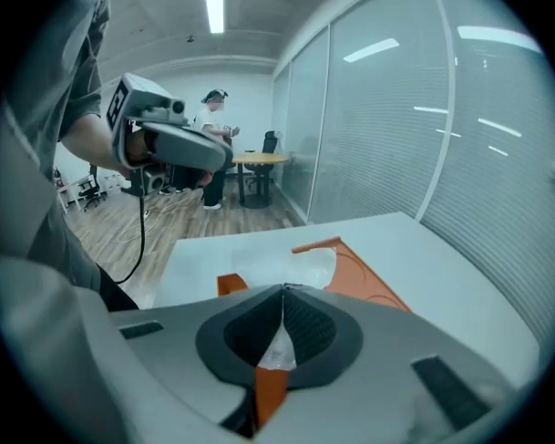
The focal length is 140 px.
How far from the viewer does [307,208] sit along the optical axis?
173.9cm

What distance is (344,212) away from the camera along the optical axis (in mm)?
1120

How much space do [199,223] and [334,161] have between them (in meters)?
1.77

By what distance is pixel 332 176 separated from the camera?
120.0 centimetres

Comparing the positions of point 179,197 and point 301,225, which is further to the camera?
point 179,197

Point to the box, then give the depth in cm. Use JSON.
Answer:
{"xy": [373, 281], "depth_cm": 19.2}

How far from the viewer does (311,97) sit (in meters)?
1.23

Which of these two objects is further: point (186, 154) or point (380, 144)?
point (380, 144)

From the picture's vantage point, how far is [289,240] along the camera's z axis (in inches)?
14.69

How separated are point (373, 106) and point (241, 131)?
298.9 cm

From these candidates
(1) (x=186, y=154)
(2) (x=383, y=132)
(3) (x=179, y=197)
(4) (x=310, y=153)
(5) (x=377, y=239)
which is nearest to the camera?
(1) (x=186, y=154)

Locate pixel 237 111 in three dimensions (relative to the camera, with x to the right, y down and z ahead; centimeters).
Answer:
(-94.5, -252.8, 258.2)

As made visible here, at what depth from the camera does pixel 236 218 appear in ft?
6.08

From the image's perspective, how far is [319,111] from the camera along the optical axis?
1169mm

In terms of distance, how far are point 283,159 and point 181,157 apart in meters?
1.87

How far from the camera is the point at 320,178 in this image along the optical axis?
1387 mm

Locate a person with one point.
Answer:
(213, 122)

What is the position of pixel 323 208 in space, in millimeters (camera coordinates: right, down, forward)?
(489, -145, 1426)

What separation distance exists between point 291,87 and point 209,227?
2.41m
